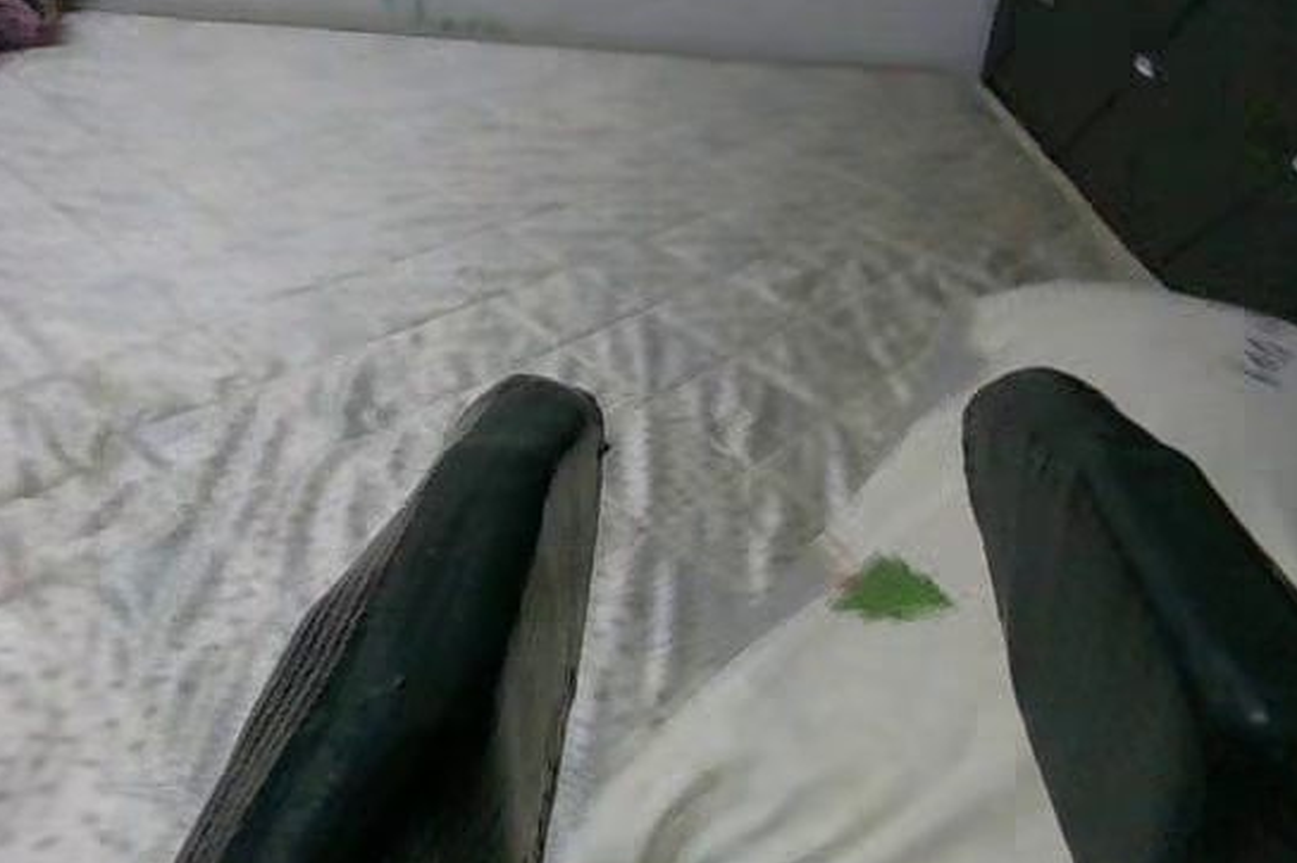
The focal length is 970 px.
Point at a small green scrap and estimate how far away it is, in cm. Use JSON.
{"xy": [897, 590], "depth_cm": 42.1}
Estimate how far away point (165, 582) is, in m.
0.552
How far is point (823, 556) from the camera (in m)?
0.468
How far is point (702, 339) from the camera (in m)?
0.802
